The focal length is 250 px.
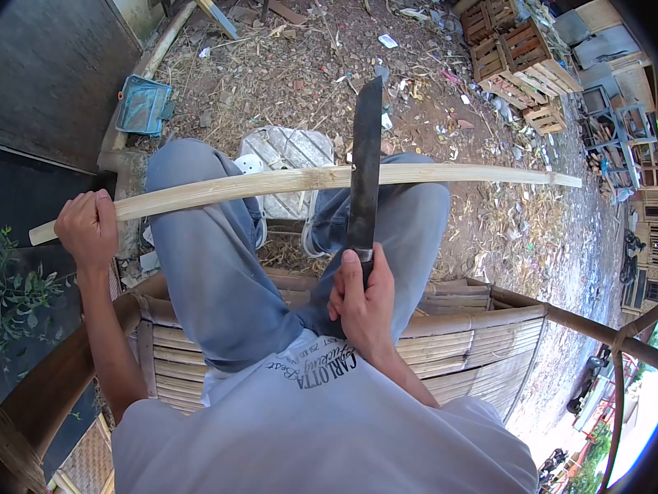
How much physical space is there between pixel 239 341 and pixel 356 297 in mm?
179

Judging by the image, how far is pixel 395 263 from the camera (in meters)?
0.317

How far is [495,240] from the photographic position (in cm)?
144.9

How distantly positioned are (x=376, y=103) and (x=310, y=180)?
0.110 metres

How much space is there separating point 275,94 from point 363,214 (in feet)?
3.735

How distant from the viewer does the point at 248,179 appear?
0.230 m

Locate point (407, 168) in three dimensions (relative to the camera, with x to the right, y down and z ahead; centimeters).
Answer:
(9.2, -9.0, 27.5)

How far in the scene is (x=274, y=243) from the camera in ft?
3.627

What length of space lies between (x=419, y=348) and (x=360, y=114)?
0.596 meters

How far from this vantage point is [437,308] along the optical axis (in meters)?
1.068

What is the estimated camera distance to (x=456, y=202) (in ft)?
4.482

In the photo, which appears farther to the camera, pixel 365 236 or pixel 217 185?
pixel 365 236

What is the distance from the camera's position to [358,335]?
9.81 inches

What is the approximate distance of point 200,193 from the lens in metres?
0.218

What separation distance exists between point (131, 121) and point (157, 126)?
15.6cm

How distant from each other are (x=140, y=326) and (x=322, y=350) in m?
0.409

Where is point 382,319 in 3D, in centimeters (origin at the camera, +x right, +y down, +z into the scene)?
(5.6, 7.5, 25.2)

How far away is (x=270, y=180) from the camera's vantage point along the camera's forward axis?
23.6cm

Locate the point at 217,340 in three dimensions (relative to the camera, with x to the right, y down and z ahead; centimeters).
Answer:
(-14.0, 11.9, 28.3)
